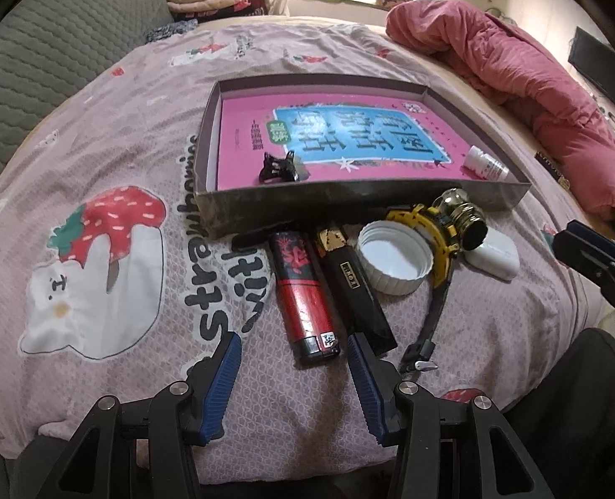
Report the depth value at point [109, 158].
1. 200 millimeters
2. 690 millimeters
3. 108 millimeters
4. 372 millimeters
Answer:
1.
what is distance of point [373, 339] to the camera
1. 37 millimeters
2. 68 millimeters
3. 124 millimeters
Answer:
3.
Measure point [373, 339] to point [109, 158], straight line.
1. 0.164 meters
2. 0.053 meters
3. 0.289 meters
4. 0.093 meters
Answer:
3.
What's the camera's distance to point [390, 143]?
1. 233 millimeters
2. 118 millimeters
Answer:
1.
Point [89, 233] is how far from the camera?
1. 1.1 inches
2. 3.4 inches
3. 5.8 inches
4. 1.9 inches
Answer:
3.
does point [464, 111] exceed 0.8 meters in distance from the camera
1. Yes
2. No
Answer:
2.
